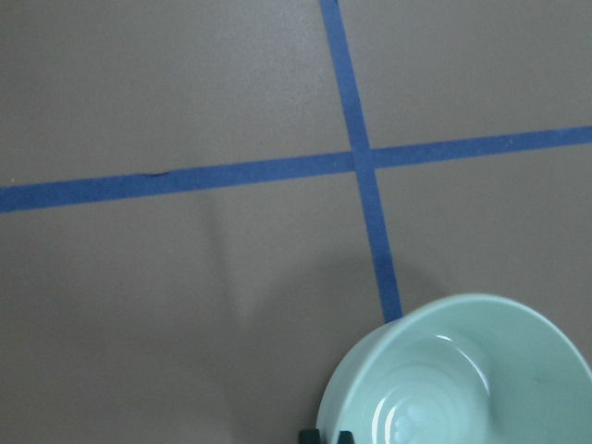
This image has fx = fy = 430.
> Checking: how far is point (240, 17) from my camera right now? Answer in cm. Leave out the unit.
19.8
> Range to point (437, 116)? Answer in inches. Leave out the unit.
8.6
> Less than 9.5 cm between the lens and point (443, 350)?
No
